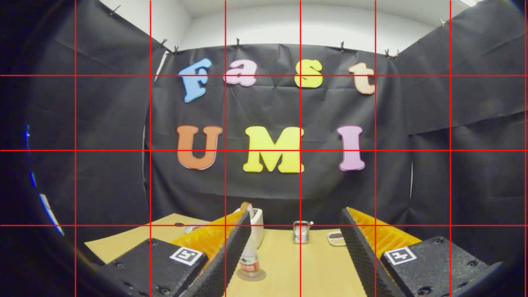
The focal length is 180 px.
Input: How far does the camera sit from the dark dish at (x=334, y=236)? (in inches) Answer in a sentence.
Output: That's 27.5 inches.
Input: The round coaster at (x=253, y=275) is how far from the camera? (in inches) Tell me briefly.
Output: 17.4 inches.
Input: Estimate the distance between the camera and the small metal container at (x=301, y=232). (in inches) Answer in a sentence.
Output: The small metal container at (x=301, y=232) sits about 27.5 inches away.
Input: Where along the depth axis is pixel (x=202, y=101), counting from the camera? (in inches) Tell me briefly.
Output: Depth: 46.5 inches.
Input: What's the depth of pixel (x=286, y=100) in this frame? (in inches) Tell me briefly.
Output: 42.9 inches from the camera.
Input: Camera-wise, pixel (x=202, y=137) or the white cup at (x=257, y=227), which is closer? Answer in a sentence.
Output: That would be the white cup at (x=257, y=227).
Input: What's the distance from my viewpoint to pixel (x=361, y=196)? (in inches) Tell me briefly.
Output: Close to 35.0 inches.
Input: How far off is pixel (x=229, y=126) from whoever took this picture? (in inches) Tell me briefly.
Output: Roughly 43.5 inches.
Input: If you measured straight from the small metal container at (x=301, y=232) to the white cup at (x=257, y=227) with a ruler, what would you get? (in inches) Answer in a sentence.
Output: They're about 7.7 inches apart.
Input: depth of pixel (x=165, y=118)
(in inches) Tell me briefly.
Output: Depth: 46.2 inches.
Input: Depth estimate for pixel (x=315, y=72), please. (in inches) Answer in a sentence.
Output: Pixel (x=315, y=72) sits about 43.7 inches away.
